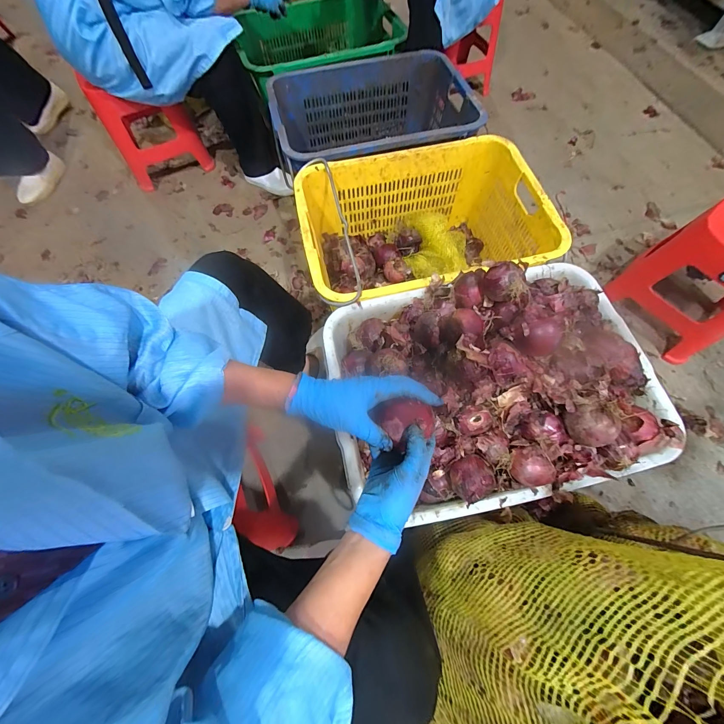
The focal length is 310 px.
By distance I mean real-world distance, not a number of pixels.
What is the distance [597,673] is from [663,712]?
4.7 centimetres

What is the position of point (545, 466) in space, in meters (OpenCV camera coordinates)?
(0.295, 0.168, 0.491)

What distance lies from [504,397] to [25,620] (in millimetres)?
551

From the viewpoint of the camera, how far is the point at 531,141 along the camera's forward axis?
1254 mm

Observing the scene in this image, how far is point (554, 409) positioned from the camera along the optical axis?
516mm

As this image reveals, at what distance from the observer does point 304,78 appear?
3.145ft

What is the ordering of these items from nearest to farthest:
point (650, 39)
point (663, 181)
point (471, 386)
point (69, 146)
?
point (471, 386) < point (663, 181) < point (69, 146) < point (650, 39)

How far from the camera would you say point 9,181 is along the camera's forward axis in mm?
1187

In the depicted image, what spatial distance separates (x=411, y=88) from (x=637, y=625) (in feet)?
4.73

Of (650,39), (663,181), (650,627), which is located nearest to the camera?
(650,627)

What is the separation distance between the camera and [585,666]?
1.004ft

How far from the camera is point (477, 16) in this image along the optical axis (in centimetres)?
103.3

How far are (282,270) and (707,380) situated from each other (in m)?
1.32

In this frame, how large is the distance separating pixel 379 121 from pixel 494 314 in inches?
41.47

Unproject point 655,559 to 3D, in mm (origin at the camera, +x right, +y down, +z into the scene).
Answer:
(302, 203, 315)

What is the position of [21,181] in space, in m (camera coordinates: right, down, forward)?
(-1.299, -0.689, 1.167)

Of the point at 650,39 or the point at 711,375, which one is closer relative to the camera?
the point at 711,375

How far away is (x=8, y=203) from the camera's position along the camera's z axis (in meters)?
1.18

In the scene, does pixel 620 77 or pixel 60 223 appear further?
pixel 620 77

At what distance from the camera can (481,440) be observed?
520 mm

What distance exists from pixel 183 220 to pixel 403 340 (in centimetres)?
104.9

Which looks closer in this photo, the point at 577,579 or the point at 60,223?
the point at 577,579

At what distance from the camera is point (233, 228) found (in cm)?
112.0
